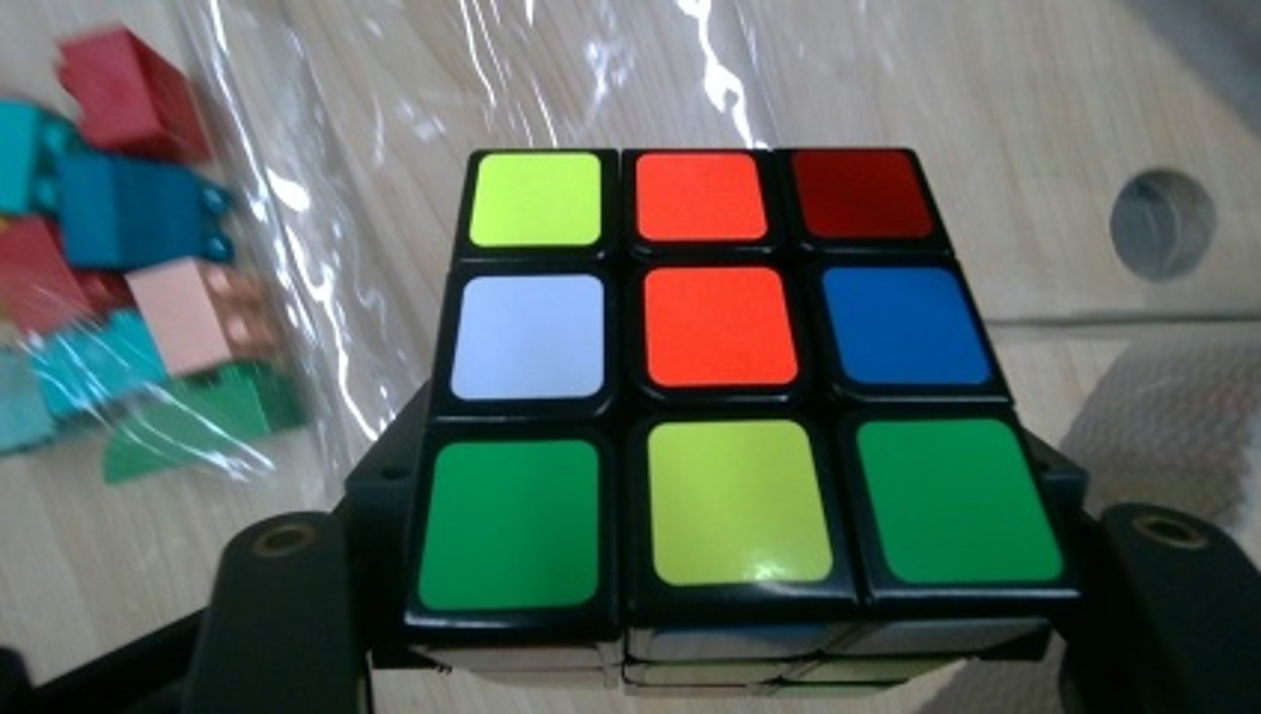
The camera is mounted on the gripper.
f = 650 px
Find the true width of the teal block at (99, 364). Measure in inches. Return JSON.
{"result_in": 1}
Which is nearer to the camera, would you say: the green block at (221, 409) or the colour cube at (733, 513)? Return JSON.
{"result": "colour cube"}
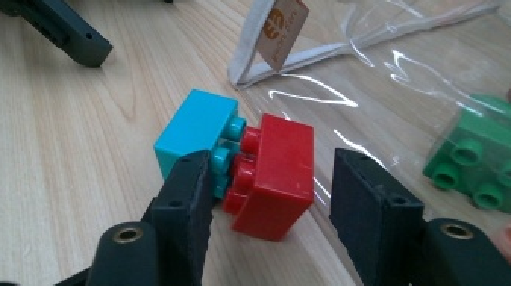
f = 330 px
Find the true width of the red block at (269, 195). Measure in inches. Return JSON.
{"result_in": 1}
